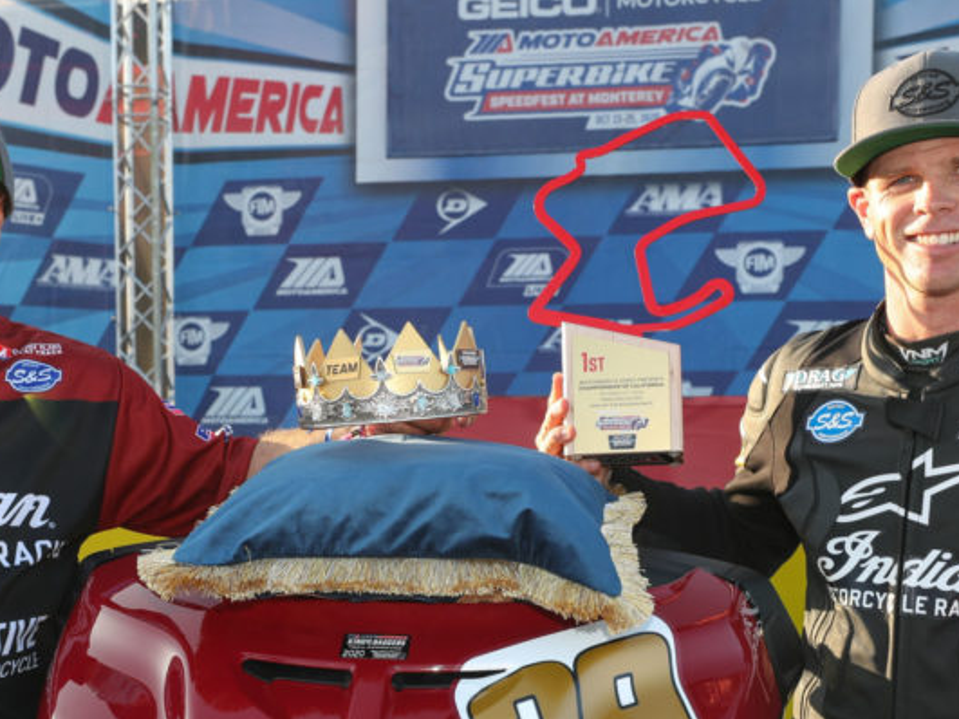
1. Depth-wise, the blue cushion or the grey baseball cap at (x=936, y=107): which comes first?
The blue cushion.
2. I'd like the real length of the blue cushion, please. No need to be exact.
40 centimetres.
